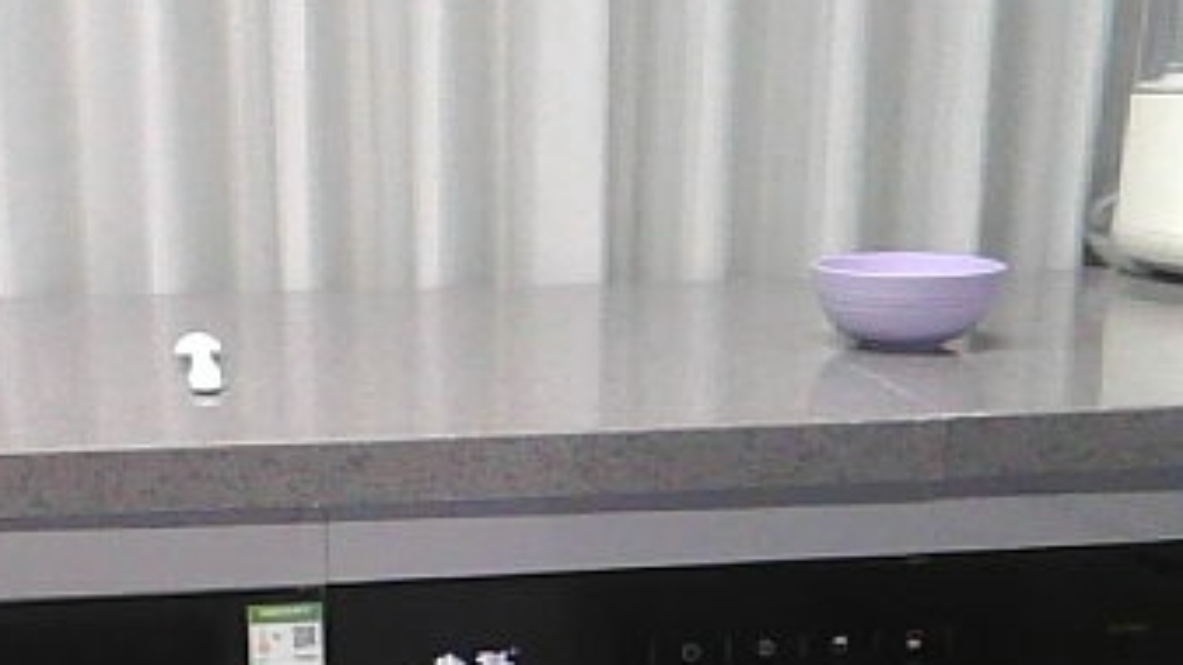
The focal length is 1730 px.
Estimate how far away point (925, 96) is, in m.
1.62
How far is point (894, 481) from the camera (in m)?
1.02
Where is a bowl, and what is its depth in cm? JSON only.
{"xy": [897, 299], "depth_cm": 120.4}
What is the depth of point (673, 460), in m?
0.99
